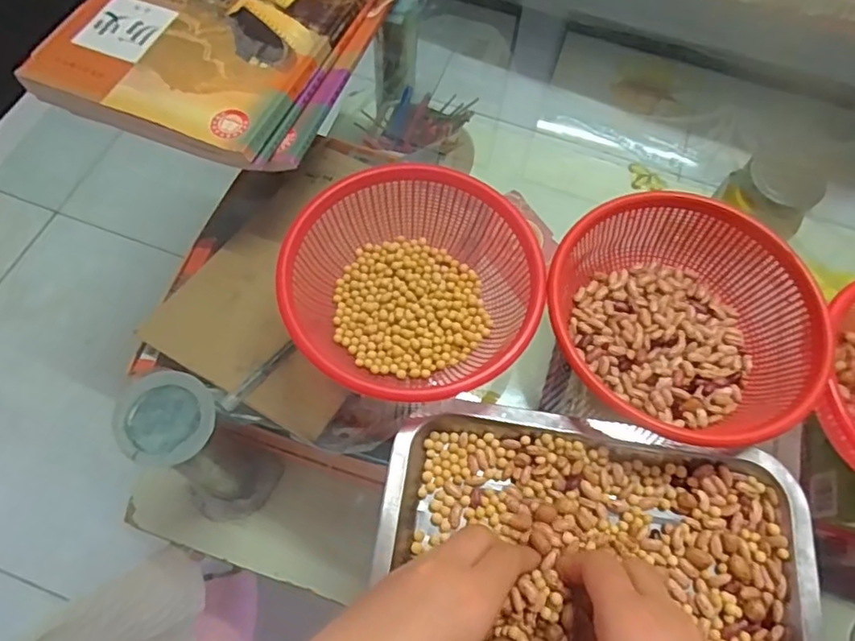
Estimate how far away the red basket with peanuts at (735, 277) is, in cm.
39.0
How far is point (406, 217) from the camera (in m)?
0.37
